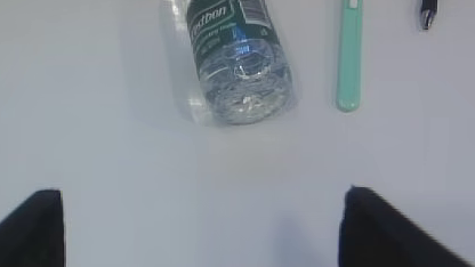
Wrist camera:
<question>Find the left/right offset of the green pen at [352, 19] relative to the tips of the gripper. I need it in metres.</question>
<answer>0.122 metres right.</answer>
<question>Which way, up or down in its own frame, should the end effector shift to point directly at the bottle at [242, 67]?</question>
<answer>It's down in the gripper's frame.</answer>
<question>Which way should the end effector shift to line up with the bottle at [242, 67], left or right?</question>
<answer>I'd say right.</answer>
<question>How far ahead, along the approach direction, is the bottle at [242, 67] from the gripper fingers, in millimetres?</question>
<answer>238 millimetres forward.</answer>
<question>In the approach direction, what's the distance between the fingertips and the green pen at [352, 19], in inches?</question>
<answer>12.9 inches more.</answer>
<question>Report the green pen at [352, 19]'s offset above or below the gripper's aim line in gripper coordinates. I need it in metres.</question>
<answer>You'd move 0.041 metres down.</answer>
